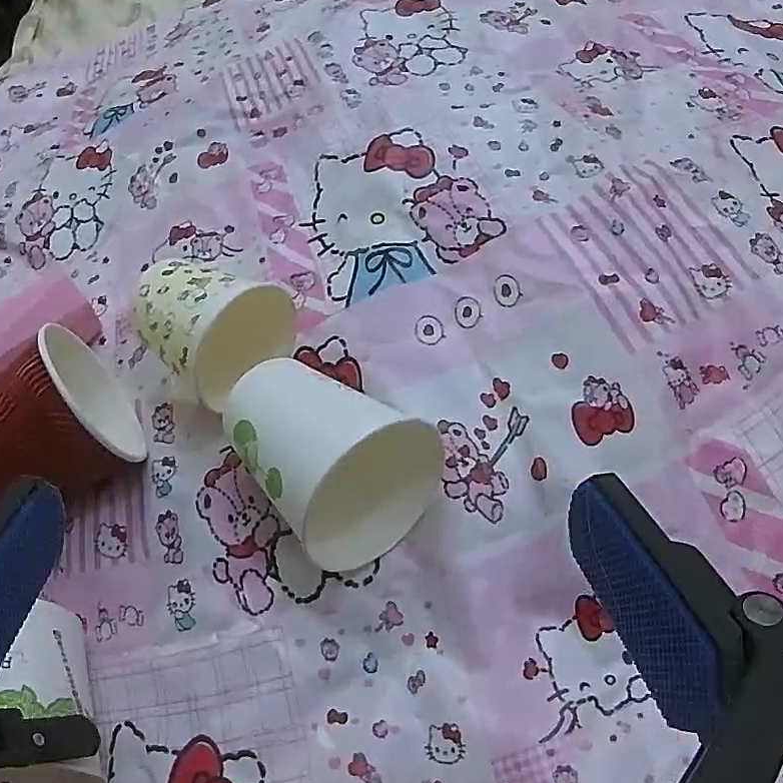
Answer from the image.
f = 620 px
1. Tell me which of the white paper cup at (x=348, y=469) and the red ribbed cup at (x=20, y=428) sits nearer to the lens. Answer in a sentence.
The white paper cup is in front.
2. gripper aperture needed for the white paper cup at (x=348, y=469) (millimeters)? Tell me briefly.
Best guess: 59 mm.
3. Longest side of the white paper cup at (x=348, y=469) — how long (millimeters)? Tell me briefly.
96 mm or so.
